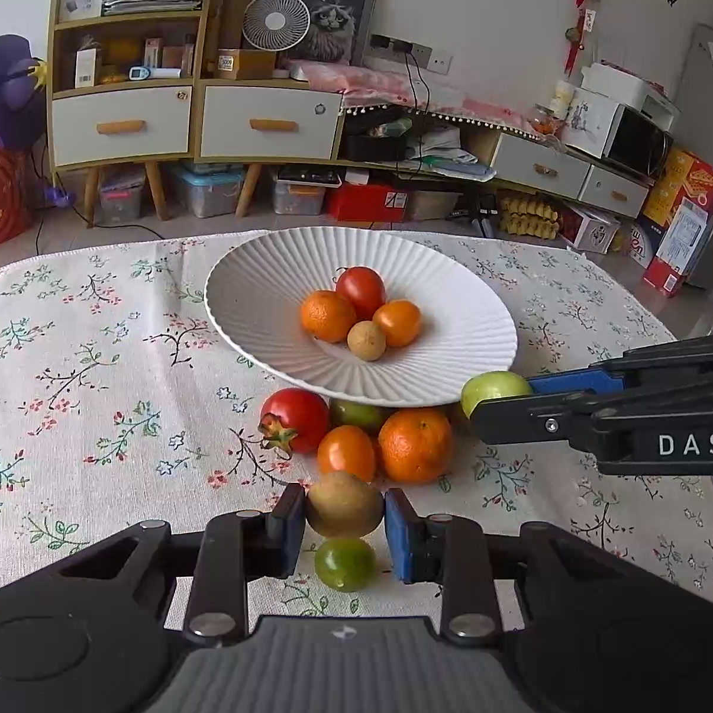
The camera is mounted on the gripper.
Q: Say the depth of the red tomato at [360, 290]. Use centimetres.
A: 30.0 centimetres.
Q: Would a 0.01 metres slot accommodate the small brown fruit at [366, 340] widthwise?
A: No.
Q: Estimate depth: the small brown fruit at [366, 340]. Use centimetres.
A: 27.7 centimetres.
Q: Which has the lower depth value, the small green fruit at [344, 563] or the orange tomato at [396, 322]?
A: The small green fruit.
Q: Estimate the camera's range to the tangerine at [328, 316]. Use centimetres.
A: 27.8 centimetres.
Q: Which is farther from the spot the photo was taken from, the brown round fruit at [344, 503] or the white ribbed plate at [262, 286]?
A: The white ribbed plate.
